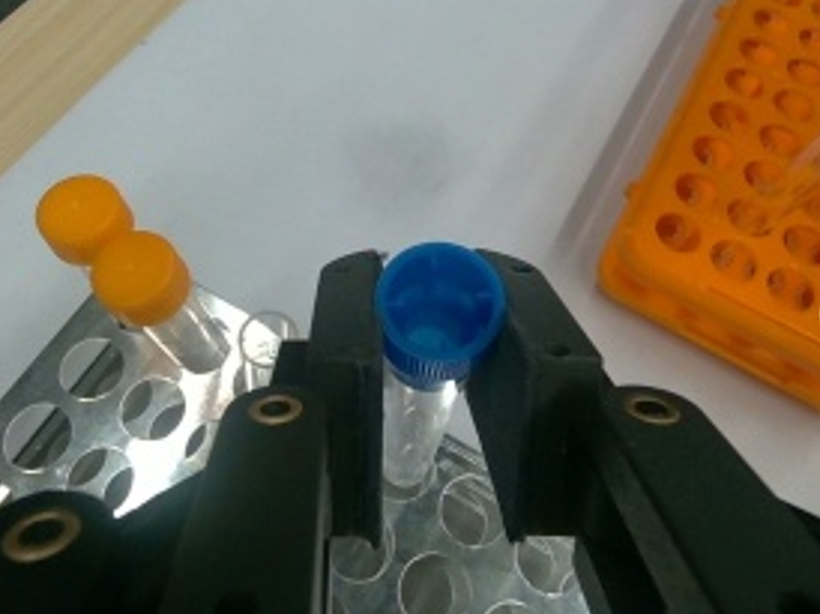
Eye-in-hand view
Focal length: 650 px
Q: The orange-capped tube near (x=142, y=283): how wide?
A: About 1.7 cm.
